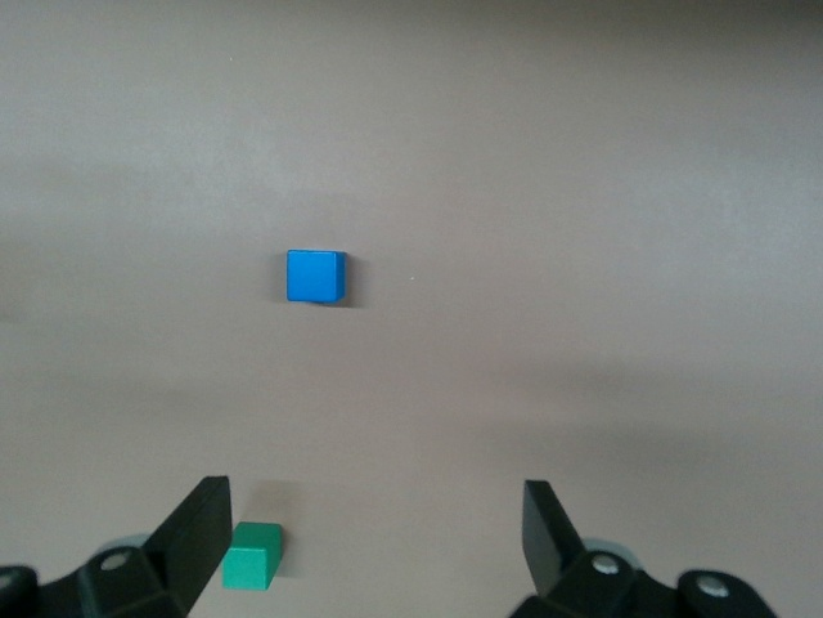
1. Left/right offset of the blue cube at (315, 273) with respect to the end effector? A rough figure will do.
Left by 83 millimeters.
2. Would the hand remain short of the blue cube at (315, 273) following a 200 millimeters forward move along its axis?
Yes.
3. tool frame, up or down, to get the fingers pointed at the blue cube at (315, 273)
Up.
